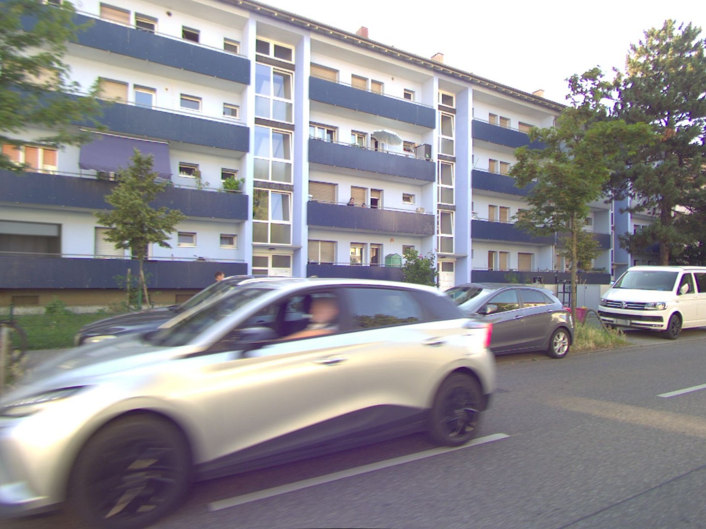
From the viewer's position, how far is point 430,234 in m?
23.3

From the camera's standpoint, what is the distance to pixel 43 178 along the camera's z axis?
572 inches

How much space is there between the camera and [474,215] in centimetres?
2635

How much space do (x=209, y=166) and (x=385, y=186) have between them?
9.12 m

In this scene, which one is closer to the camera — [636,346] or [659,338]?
[636,346]

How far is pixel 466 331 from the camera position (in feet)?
13.7

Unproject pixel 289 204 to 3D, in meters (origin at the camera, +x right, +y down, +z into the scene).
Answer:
(-2.98, -2.72, 20.32)

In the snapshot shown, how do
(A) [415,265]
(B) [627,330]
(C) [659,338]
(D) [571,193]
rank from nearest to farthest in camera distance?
(D) [571,193] → (C) [659,338] → (B) [627,330] → (A) [415,265]

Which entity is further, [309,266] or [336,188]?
[336,188]

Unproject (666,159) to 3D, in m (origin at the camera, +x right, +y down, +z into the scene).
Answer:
(14.77, -4.75, 20.67)

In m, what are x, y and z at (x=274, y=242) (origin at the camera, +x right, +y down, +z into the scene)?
(-3.60, -0.96, 19.86)

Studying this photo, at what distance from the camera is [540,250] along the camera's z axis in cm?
2915

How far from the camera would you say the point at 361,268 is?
823 inches

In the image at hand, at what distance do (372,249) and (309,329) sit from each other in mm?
19769

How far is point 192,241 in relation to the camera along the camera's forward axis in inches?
721

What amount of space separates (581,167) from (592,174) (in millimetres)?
293

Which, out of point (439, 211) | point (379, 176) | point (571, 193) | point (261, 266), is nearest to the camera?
point (571, 193)

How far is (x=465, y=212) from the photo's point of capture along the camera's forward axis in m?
24.7

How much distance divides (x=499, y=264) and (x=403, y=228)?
9093 mm

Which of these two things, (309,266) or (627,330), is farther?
(309,266)

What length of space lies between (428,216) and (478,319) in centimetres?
1918

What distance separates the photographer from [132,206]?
11.6 meters

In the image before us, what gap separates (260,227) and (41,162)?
394 inches
